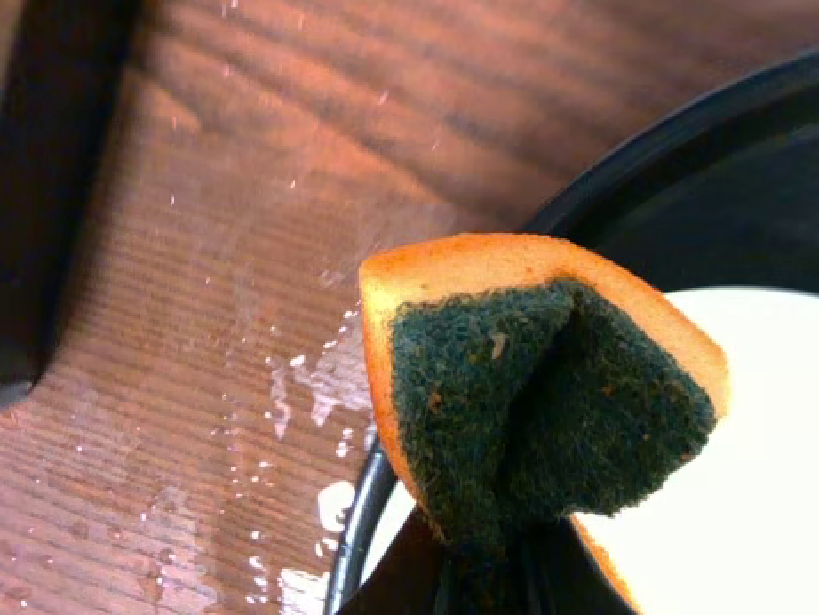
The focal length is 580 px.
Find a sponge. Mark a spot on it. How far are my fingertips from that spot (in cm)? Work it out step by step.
Where the fingertips would meet: pixel (479, 500), depth ≈ 9.5 cm
Sponge: pixel (546, 374), depth ≈ 7.6 cm
Ahead = object depth - fingertip depth = 7.6 - 9.5 = -1.9 cm
Right of the fingertips ≈ 0.9 cm
Down from the fingertips ≈ -2.3 cm
Distance = √(ahead² + right² + down²) = √((-1.9)² + 0.9² + (-2.3)²) = 3.1 cm
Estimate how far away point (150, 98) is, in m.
0.167
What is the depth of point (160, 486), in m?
0.169
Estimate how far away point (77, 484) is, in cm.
17.0
